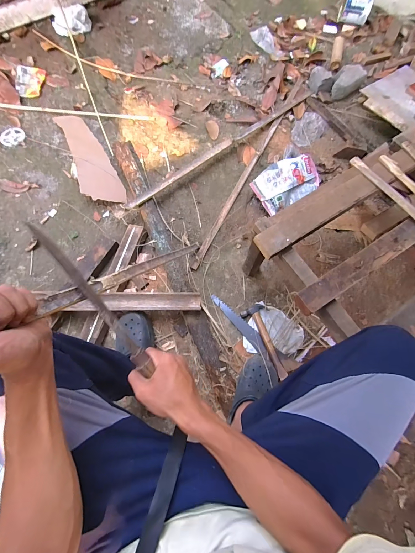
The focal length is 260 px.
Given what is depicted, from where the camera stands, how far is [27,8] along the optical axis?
1.23 meters

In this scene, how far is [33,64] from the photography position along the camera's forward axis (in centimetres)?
122.2

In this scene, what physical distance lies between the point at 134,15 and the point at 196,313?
1610 millimetres

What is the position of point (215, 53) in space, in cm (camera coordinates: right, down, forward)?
(3.7, -108.2, 124.9)

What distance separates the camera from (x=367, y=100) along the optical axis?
1.07 metres

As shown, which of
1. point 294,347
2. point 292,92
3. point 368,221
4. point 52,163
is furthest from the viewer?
point 292,92

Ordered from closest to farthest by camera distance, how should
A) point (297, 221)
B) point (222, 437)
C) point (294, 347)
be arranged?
point (222, 437)
point (297, 221)
point (294, 347)

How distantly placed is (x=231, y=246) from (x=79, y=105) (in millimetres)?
939

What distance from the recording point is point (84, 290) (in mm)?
365

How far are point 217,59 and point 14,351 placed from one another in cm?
150.2

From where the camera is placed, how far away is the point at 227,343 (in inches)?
32.82

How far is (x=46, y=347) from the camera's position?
290 mm

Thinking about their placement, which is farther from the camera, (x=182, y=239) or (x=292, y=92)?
(x=292, y=92)

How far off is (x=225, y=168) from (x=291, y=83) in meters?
0.55

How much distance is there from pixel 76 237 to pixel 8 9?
122.2 cm

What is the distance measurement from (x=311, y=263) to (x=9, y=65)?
1613 millimetres

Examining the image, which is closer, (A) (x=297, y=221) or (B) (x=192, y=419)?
(B) (x=192, y=419)

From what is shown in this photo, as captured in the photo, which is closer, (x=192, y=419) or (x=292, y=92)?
(x=192, y=419)

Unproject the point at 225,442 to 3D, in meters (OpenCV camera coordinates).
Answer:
(0.024, 0.222, 0.344)

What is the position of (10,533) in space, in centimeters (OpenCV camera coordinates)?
(-20.4, 26.7, 26.8)

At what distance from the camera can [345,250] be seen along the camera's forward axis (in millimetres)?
937

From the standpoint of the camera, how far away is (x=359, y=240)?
37.62 inches

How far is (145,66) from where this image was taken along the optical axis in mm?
1218
